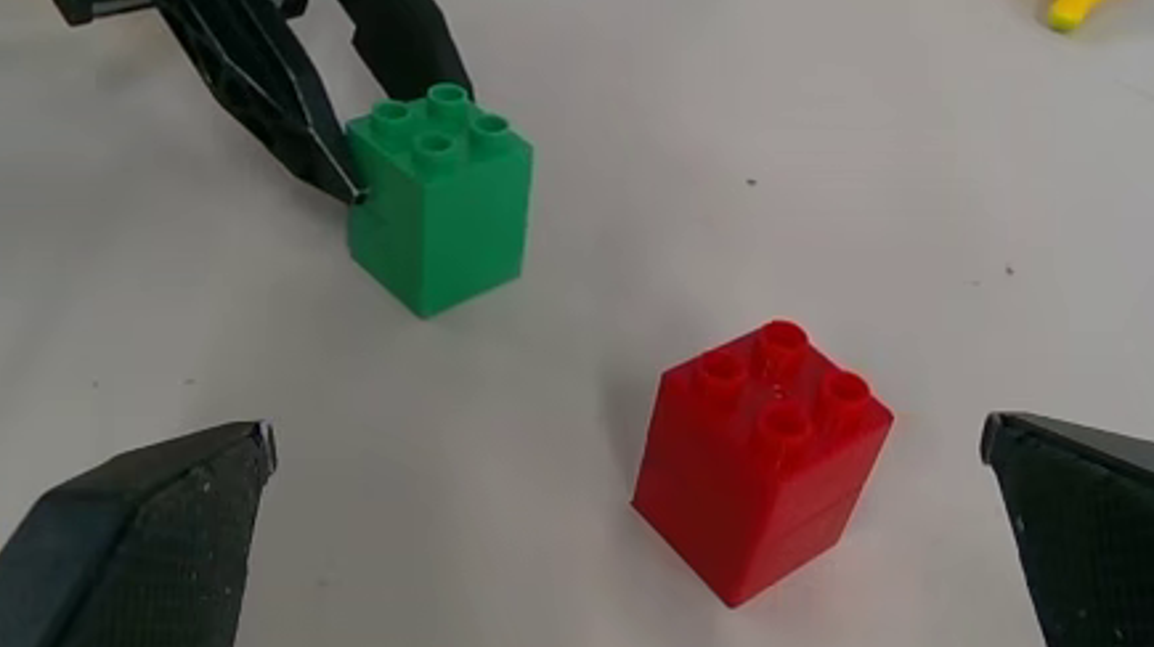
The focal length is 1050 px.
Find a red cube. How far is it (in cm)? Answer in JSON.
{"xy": [765, 454], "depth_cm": 17.7}
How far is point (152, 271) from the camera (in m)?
0.249
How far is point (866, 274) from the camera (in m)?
0.281
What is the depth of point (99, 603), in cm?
6.6
